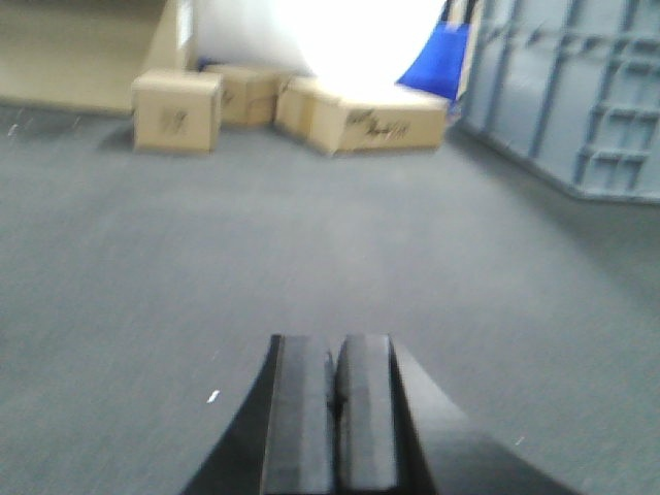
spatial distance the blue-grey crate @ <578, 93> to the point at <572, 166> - 11 cm.
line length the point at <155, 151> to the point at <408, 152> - 44 cm.
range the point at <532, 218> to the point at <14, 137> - 76 cm.
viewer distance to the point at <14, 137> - 78 cm.
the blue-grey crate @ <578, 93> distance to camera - 79 cm.
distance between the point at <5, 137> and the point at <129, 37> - 29 cm.
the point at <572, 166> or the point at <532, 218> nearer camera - The point at <532, 218>.
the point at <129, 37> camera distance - 93 cm.
